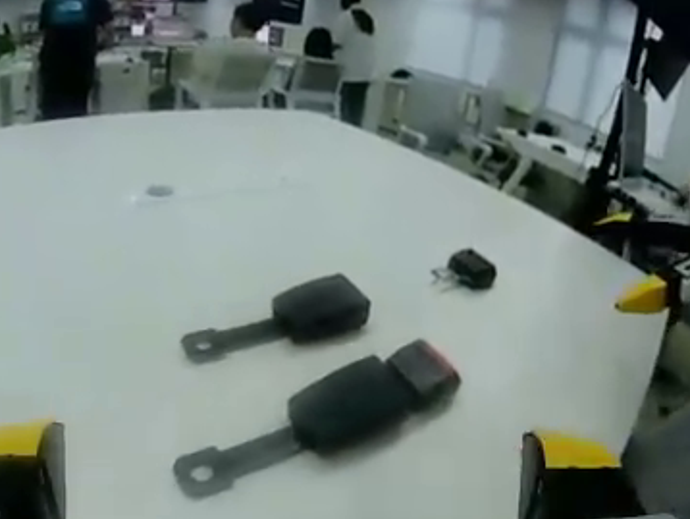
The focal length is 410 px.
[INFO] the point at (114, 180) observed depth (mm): 533
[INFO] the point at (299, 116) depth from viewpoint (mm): 1225
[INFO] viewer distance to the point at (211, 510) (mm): 185
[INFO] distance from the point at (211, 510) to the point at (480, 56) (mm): 5994
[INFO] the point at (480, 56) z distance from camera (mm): 5007
